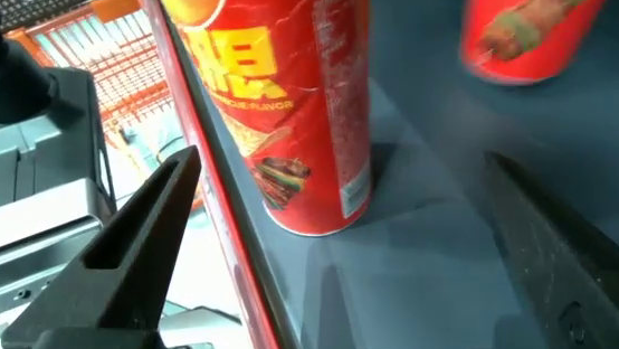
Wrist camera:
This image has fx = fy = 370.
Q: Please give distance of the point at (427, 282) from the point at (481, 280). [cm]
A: 2.9cm
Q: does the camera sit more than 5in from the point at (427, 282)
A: Yes
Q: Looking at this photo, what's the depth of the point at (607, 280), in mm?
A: 71mm
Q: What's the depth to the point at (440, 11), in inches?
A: 12.7in
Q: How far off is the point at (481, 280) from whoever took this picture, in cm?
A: 19.2cm
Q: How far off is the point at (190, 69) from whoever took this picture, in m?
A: 0.307m
